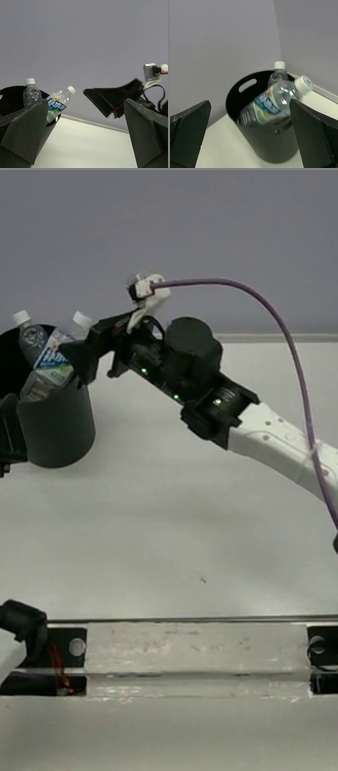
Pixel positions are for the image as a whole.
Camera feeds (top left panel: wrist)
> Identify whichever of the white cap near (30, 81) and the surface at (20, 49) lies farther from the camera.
It would be the surface at (20, 49).
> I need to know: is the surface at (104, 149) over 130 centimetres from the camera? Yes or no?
no
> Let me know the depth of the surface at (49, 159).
Depth: 56 centimetres.
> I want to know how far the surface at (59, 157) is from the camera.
Maybe 59 centimetres.
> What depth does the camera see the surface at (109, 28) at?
It's 66 centimetres away.
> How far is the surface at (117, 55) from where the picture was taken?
Depth: 73 centimetres.
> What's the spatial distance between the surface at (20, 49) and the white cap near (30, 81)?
About 26 centimetres.
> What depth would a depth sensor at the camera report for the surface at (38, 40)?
It's 64 centimetres away.
